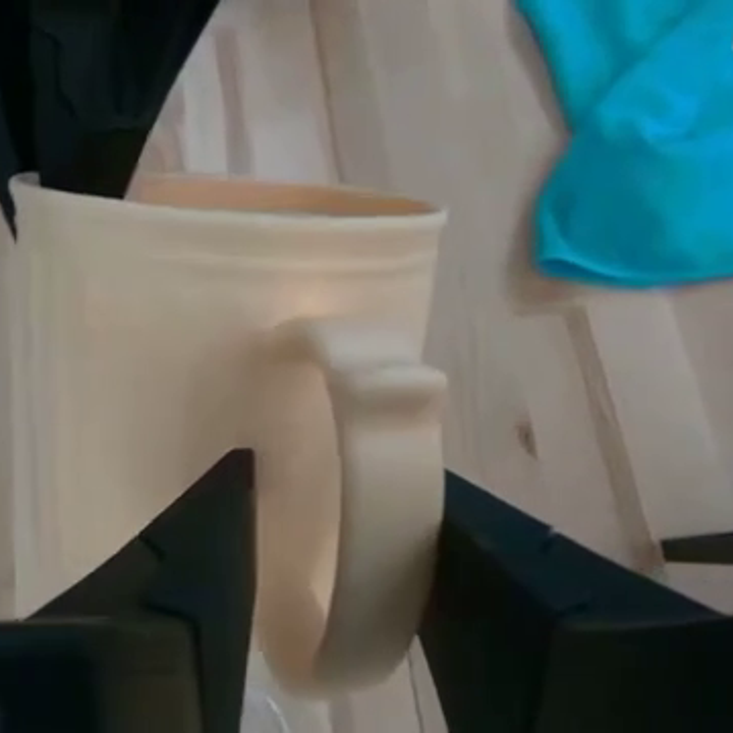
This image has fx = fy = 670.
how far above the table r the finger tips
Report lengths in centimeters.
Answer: The drop is 26.6 cm.
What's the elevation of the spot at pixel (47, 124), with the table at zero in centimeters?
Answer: It's 27.5 cm up.
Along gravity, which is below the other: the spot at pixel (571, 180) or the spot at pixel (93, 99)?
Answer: It's the spot at pixel (571, 180).
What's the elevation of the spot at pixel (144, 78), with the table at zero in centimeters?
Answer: It's 26.7 cm up.
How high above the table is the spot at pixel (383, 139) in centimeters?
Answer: It's 0.0 cm up.
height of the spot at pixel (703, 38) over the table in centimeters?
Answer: It's 1.6 cm up.
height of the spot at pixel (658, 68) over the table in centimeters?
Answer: It's 1.9 cm up.
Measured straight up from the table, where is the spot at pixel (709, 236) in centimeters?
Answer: It's 1.6 cm up.
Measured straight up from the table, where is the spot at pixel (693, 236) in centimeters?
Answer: Its height is 1.7 cm.
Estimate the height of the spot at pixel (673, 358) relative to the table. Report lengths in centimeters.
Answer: It's 0.0 cm up.
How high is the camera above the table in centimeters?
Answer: The camera is at 37.6 cm.
